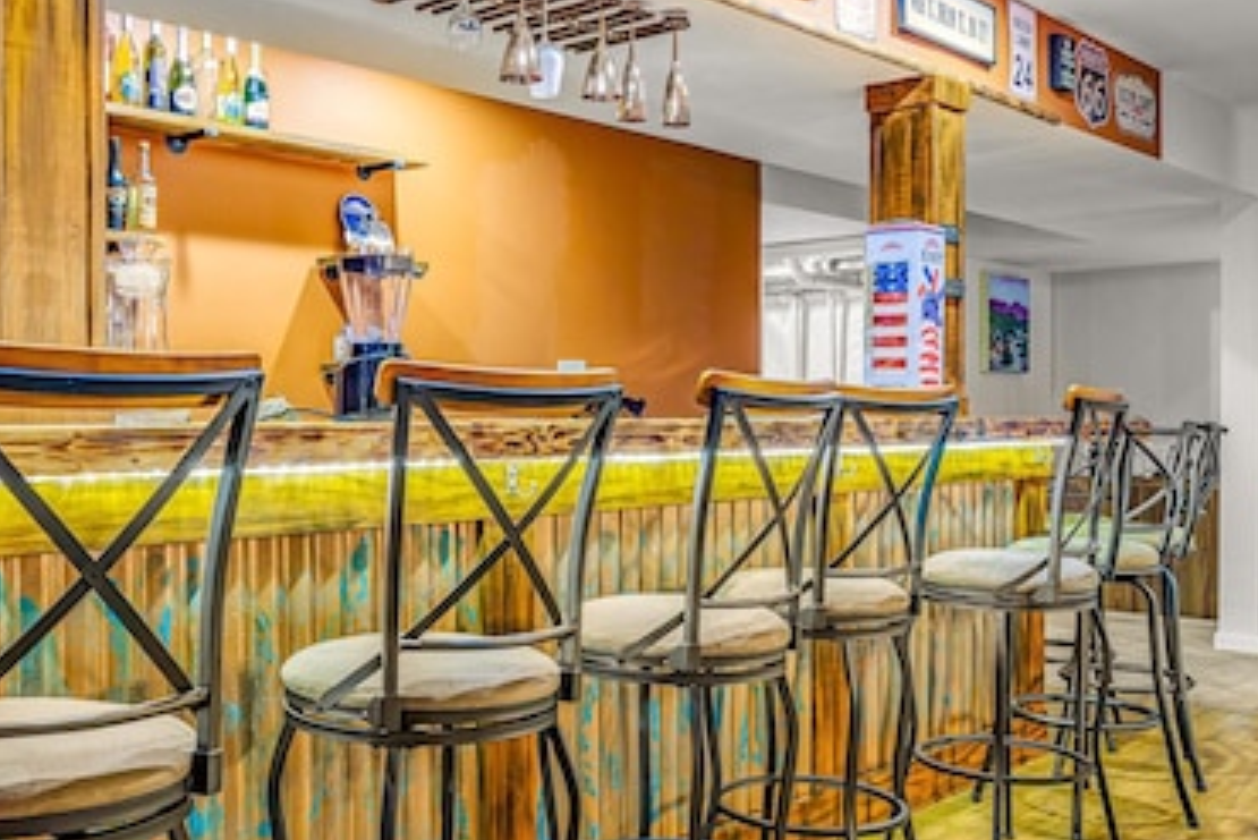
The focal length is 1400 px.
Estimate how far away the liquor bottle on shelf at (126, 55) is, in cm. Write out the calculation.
Edges: (123, 14), (127, 105)
Actual span ≈ 28.7 cm
Span in the image = √((127 − 123)² + (105 − 14)²) = 91 px
Depth = focal length × actual span / span in the image = 1400 × 28.7 / 91 = 441.5 cm
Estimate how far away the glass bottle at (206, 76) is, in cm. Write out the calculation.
Edges: (207, 30), (207, 122)
Actual span ≈ 30.0 cm
Span in the image = 122 − 30 = 92 px
Depth = focal length × actual span / span in the image = 1400 × 30.0 / 92 = 456.5 cm
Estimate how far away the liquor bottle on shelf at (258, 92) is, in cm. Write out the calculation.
Edges: (256, 43), (256, 130)
Actual span ≈ 29.6 cm
Span in the image = 130 − 43 = 87 px
Depth = focal length × actual span / span in the image = 1400 × 29.6 / 87 = 476.3 cm
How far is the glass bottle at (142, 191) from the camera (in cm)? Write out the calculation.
Edges: (144, 140), (143, 231)
Actual span ≈ 28.4 cm
Span in the image = √((144 − 143)² + (231 − 140)²) = 91 px
Depth = focal length × actual span / span in the image = 1400 × 28.4 / 91 = 436.9 cm
